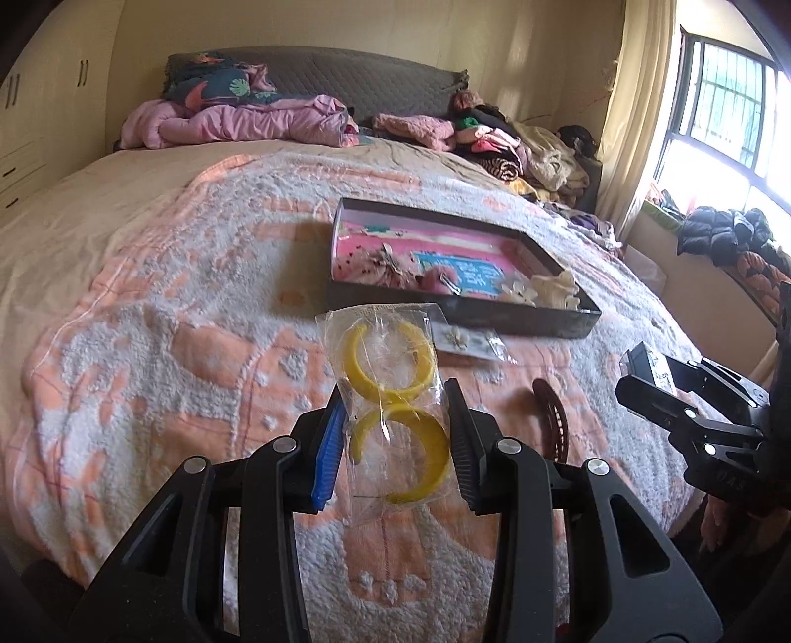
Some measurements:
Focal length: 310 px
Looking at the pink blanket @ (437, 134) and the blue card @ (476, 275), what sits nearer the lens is the blue card.
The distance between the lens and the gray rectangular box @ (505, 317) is 0.270 m.
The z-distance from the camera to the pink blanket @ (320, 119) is 1.046 m.
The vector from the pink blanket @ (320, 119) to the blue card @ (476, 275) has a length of 1.098 m.
